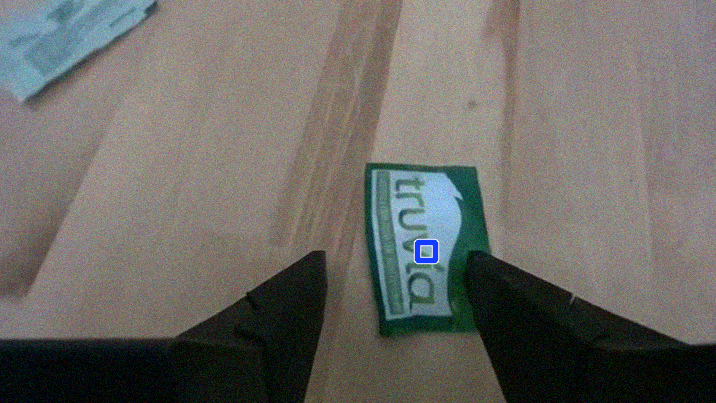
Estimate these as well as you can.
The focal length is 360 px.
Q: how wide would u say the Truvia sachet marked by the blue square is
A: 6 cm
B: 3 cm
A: B
